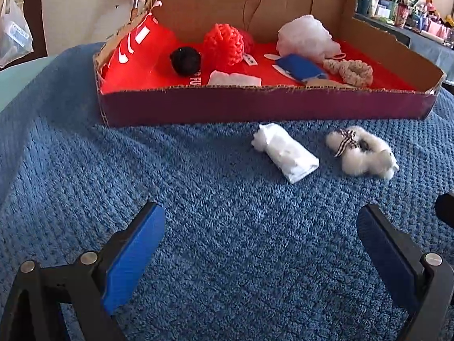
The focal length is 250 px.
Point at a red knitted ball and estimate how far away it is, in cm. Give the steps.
Position in the image: (222, 51)
Endpoints: (202, 46), (244, 48)
Size in the image = √((244 − 202)² + (48 − 46)²) = 42 px
Actual size ≈ 4.9 cm
Distance from the camera = focal length × actual size ÷ size in the image = 250 × 4.9 ÷ 42 = 29.2 cm
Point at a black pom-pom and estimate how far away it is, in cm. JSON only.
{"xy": [186, 60], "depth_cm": 25.8}
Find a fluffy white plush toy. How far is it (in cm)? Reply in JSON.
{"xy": [363, 153], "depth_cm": 18.6}
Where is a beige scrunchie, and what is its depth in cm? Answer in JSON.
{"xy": [354, 72], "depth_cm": 31.4}
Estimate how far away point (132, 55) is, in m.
0.251
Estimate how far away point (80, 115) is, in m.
0.196
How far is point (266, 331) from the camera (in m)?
0.085
